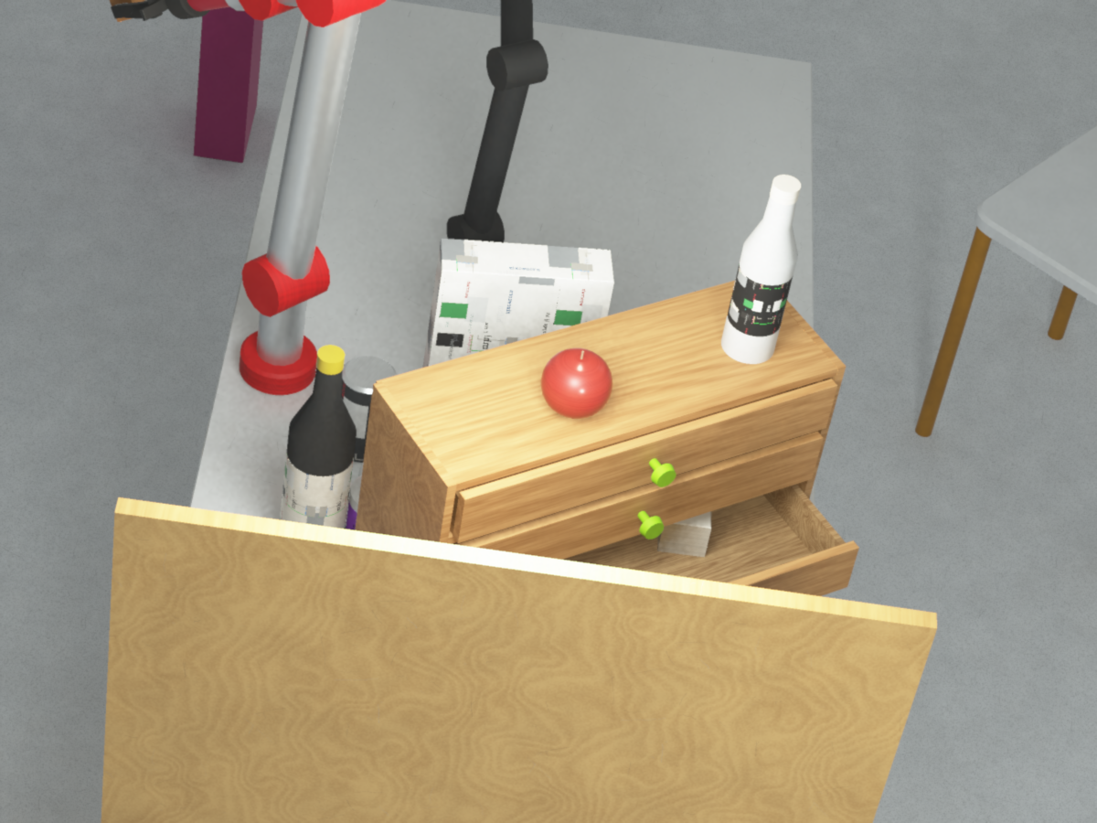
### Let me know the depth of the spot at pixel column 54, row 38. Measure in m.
5.11

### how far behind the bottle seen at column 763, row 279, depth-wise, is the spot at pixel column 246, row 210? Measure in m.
1.76

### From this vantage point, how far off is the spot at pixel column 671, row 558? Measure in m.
3.25

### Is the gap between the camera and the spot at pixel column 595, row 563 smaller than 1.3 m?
nope

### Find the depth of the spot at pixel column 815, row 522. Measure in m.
3.26

